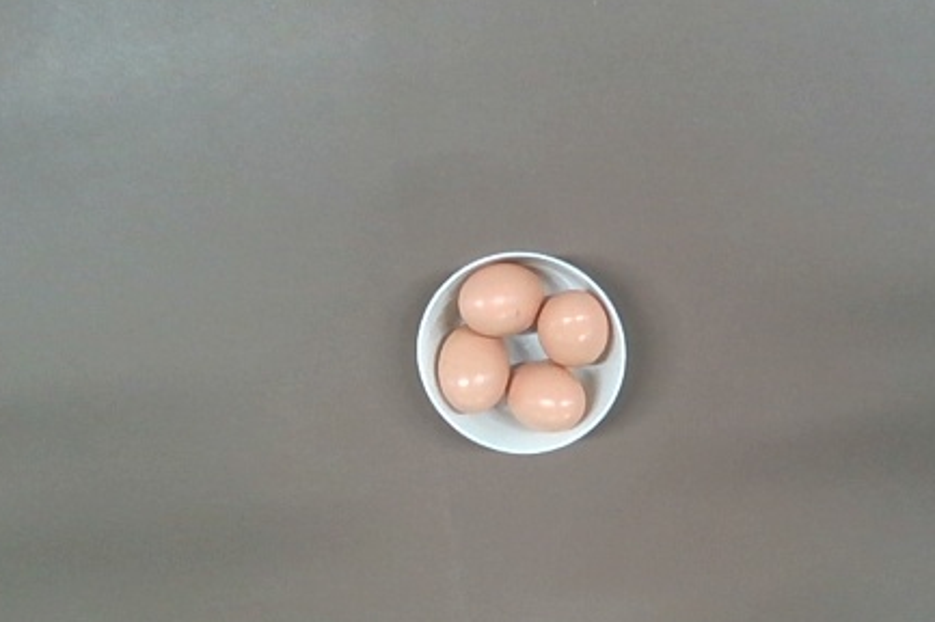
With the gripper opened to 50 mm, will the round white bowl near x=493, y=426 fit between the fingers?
No.
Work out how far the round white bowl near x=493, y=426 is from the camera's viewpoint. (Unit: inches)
Around 19.7 in.
